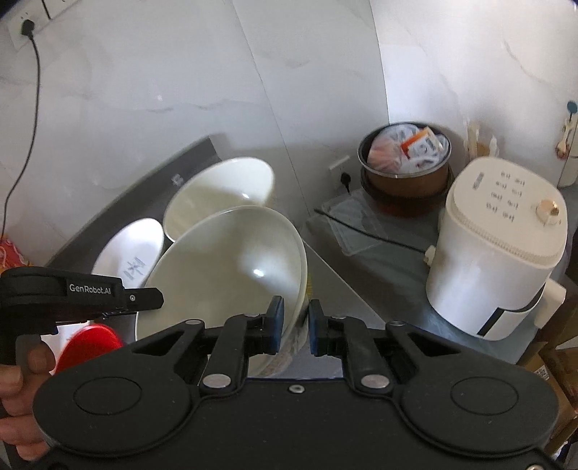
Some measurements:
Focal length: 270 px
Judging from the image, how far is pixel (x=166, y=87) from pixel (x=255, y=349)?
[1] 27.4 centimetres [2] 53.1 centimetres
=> 2
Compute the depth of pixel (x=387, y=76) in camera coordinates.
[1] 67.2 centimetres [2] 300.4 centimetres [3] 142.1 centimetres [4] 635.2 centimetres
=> 1
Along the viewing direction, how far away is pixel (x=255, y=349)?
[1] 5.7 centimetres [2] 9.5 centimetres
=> 2
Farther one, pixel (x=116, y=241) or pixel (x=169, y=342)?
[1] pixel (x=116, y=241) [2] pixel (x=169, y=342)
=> 1
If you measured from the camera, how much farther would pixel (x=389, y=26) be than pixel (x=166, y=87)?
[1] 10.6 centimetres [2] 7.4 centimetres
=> 1
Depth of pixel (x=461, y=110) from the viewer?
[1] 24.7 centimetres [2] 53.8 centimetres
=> 2
